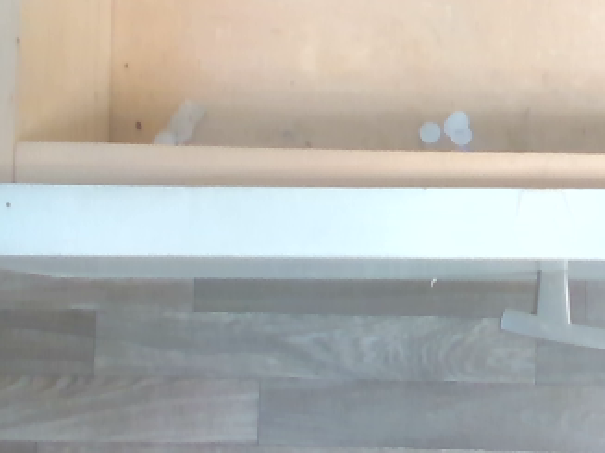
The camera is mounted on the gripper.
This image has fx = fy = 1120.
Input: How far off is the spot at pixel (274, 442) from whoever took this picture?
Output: 1.138 m.
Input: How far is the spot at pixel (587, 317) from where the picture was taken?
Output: I'd estimate 1.106 m.
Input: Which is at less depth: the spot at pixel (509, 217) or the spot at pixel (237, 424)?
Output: The nearer one is the spot at pixel (509, 217).
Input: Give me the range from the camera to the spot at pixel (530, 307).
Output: 1.112 m, roughly.
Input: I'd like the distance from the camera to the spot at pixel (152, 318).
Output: 1.163 m.
